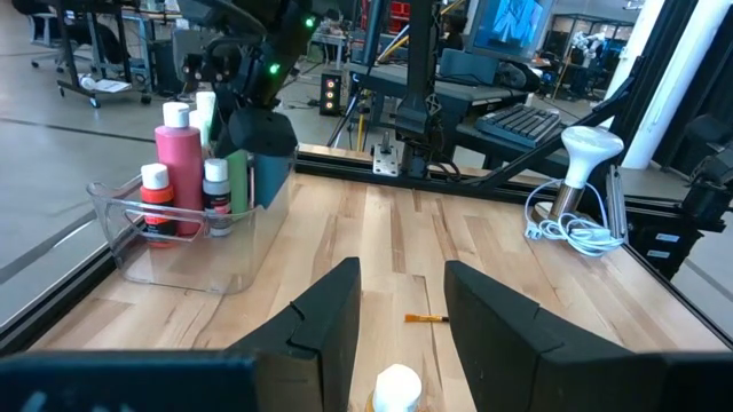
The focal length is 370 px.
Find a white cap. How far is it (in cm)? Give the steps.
Pixel: (397, 389)
Edge pixels: (376, 387), (420, 387)
Size in the image = 420 - 376 = 44 px
Actual size ≈ 2.6 cm
Depth = focal length × actual size / size in the image = 370 × 2.6 / 44 = 21.9 cm
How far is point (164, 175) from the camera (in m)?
0.426
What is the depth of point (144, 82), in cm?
375.5
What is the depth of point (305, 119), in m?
3.722
